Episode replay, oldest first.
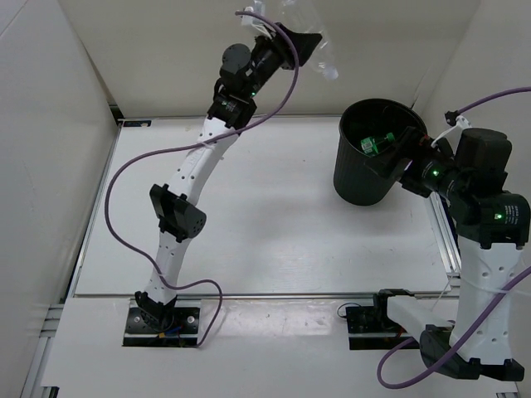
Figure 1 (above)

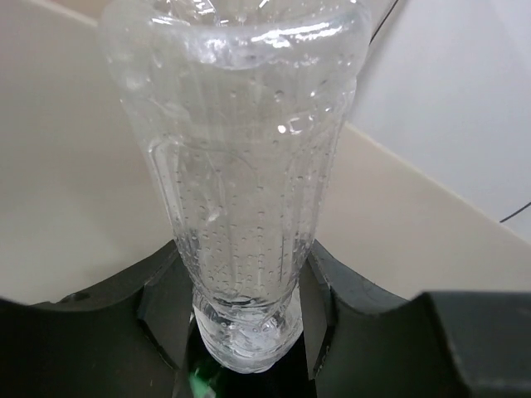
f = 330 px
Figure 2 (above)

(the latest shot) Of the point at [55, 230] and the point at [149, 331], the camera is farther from the point at [55, 230].
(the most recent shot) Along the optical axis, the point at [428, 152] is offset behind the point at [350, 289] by 103.2 centimeters.
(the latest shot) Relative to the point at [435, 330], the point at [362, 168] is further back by 57.3 centimeters.
